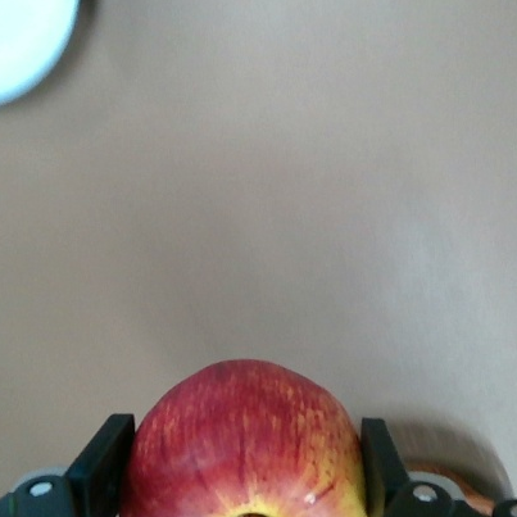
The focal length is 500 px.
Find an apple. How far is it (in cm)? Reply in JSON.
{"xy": [244, 474], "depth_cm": 11.7}
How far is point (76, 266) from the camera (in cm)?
43.3
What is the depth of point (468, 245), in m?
0.404
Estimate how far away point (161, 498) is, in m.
0.120
